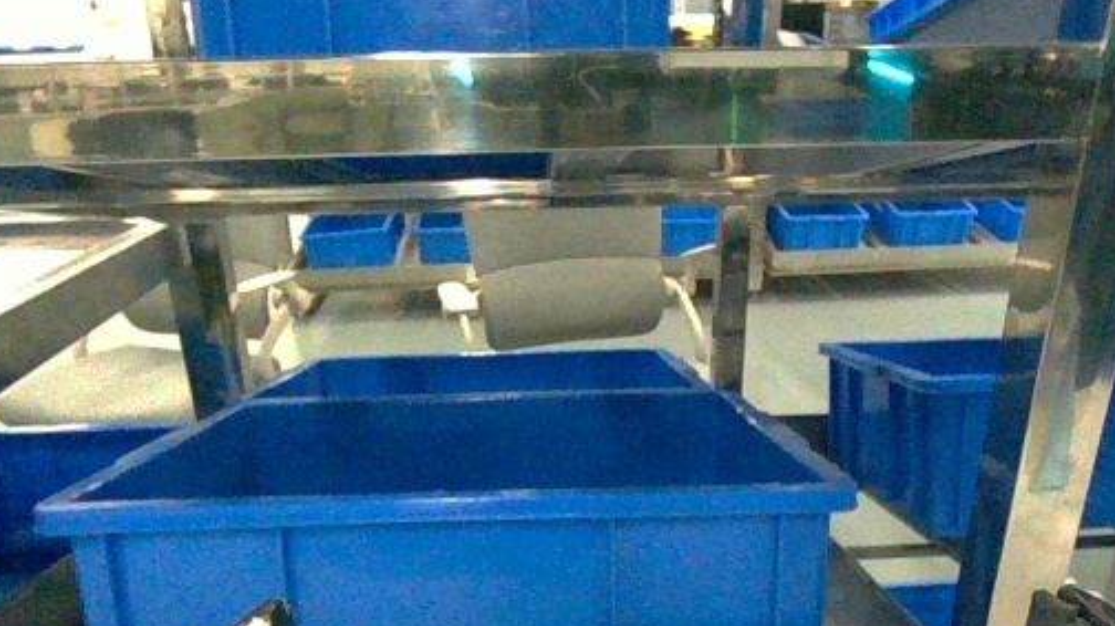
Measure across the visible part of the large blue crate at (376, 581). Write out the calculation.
Actual size ≈ 42.9 cm
Edge pixels: (83, 593), (824, 564)
Size in pixels = √((824 − 83)² + (593 − 564)²) = 742 px
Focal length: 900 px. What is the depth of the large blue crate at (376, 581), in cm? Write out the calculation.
Distance = focal length × actual size ÷ size in pixels = 900 × 42.9 ÷ 742 = 52.0 cm
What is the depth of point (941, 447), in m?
0.892
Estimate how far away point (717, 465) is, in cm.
80.0
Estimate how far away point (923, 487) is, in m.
0.922
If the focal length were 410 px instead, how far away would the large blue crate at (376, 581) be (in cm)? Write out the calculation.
Distance = focal length × actual size ÷ size in pixels = 410 × 42.9 ÷ 742 = 23.7 cm
